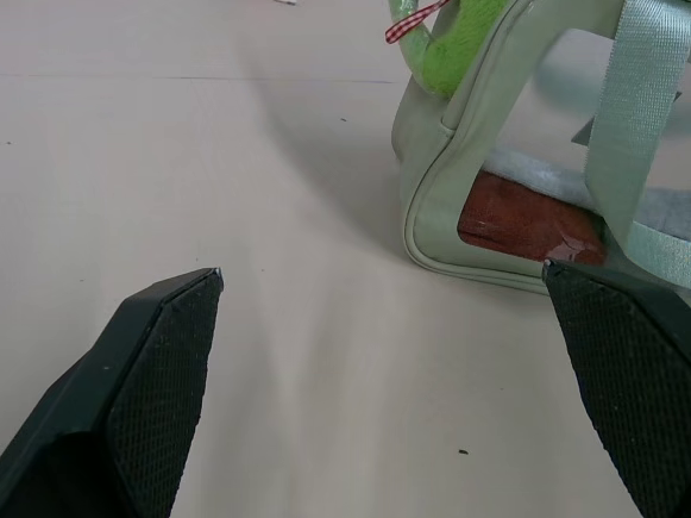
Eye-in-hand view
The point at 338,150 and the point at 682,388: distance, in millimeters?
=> 260
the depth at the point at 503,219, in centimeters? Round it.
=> 24
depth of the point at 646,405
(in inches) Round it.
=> 3
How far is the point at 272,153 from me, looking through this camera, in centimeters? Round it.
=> 28
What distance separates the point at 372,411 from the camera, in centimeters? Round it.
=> 18
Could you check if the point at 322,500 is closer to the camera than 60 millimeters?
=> no
